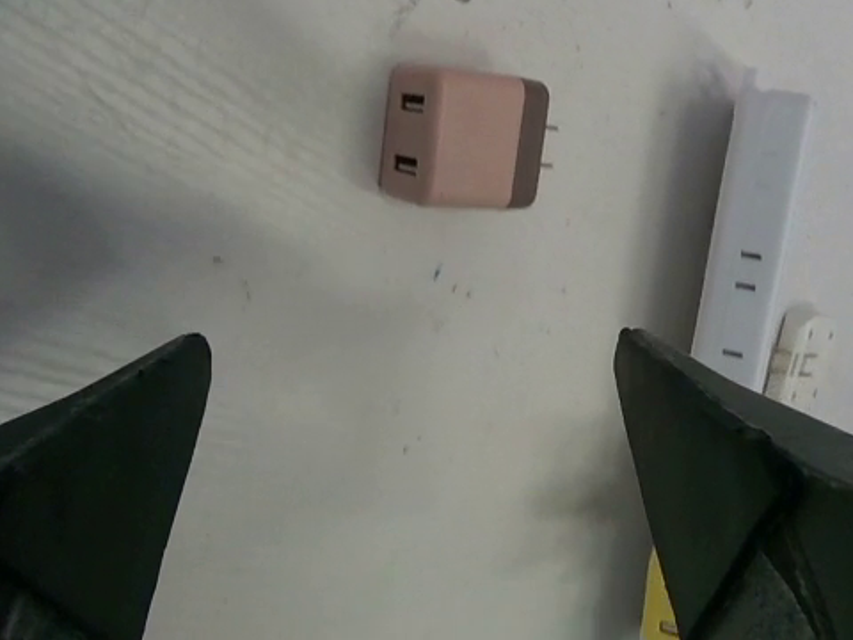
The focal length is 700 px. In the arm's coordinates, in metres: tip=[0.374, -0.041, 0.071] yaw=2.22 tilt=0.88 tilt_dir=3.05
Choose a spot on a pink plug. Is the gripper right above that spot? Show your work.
Pink plug: at (464, 139)
Spot straight below the gripper: (279, 271)
Gap right in the image ≈ 0.046 m
Gap up in the image ≈ 0.036 m
Image right, in the arm's axes = (cos(yaw), sin(yaw)) = (cos(2.22), sin(2.22)) = (-0.605, 0.797)
Image up, in the arm's axes = (-sin(yaw), cos(yaw)) = (-0.797, -0.605)
Move = gap right × image right + gap up × image up = 0.046 × (-0.605, 0.797) + 0.036 × (-0.797, -0.605) = (-0.057, 0.015) m
New position = tip + move = (0.374, -0.041) + (-0.057, 0.015) = (0.317, -0.026) m
Length of the move = √((-0.057)² + 0.015²) = 0.059 m
Lined up (within 0.02 m)? 0.059 ≥ 0.02, so no
